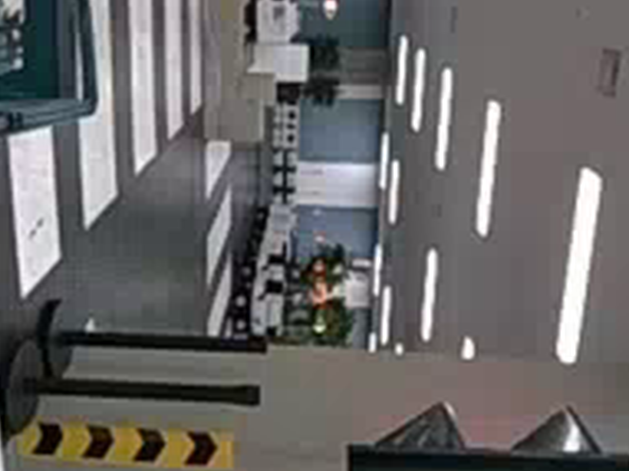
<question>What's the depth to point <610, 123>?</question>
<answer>13.2 feet</answer>
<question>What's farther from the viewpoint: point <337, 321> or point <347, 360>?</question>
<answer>point <337, 321></answer>
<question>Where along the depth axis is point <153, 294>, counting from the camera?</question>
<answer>15.8 feet</answer>
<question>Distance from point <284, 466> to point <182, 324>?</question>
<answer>11.7 feet</answer>
